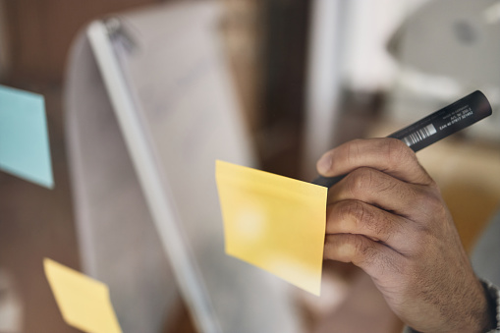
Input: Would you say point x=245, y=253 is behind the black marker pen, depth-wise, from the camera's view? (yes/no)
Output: yes
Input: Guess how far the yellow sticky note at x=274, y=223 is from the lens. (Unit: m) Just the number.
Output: 0.382
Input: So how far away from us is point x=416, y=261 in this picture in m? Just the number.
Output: 0.326
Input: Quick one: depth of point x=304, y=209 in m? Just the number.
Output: 0.343
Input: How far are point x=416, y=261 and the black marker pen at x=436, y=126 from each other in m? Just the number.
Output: 0.080
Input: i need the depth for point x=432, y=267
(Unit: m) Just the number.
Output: 0.327
